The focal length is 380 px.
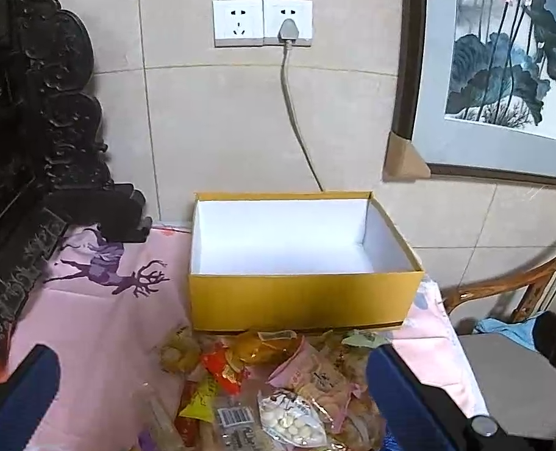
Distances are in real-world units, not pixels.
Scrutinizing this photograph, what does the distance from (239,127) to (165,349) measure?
427mm

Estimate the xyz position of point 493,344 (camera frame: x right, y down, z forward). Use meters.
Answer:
(0.593, 0.303, 0.854)

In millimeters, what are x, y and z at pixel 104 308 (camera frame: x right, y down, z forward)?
(-278, 135, 551)

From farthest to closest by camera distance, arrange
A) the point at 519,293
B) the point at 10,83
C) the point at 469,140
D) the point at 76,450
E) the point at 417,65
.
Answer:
1. the point at 519,293
2. the point at 469,140
3. the point at 417,65
4. the point at 10,83
5. the point at 76,450

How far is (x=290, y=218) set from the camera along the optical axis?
0.693 metres

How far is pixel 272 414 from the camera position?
1.212ft

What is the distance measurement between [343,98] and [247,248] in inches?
13.42

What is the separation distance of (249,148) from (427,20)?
42.9 centimetres

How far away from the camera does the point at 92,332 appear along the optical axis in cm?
50.4

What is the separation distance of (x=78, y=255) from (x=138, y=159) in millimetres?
227

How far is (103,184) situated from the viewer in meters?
0.643

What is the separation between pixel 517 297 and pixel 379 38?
94.7 centimetres

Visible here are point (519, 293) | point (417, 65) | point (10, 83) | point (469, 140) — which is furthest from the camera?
point (519, 293)

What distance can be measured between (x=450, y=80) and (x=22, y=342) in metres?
0.874

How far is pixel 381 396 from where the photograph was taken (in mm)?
104

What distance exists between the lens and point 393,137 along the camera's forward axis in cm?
71.2

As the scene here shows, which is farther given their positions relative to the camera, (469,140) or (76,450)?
(469,140)

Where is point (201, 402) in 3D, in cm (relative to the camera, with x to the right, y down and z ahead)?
(-7.8, 19.3, 37.1)

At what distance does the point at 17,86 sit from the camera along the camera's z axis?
494 millimetres

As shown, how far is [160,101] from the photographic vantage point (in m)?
0.650

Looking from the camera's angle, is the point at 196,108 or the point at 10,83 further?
the point at 196,108

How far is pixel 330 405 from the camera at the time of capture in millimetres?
396

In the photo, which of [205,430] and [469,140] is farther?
[469,140]
